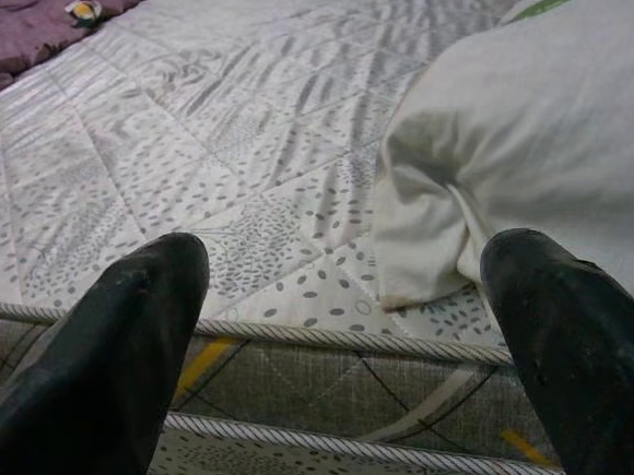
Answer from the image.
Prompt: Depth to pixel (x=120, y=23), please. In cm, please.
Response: Somewhere near 98.7 cm.

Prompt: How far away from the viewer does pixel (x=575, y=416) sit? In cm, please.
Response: Estimated at 6.8 cm.

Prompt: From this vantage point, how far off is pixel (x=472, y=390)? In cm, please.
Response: Approximately 24.4 cm.

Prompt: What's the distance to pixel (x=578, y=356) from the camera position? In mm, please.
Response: It's roughly 66 mm from the lens.

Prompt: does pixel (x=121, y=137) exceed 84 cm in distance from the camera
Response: no

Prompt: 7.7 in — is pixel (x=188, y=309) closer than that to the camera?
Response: yes

